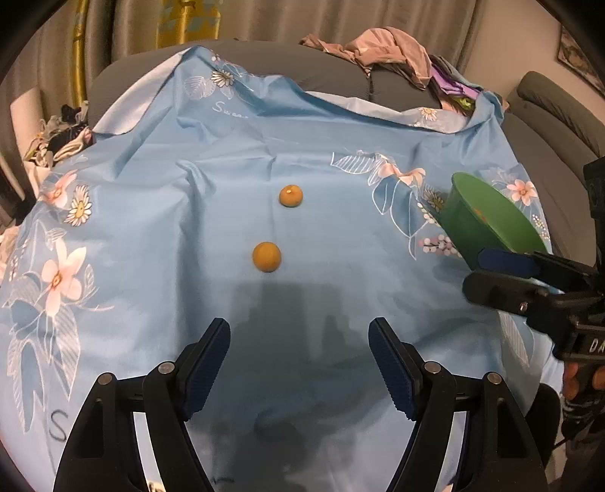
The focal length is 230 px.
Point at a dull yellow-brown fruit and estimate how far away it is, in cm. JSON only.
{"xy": [265, 255], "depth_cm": 19.6}
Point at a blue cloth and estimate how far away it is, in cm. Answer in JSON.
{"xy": [139, 238], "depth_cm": 19.7}
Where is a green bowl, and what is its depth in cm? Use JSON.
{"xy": [477, 217], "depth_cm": 20.0}
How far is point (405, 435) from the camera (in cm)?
12.4
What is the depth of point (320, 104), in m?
0.483
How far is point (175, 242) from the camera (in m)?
0.174
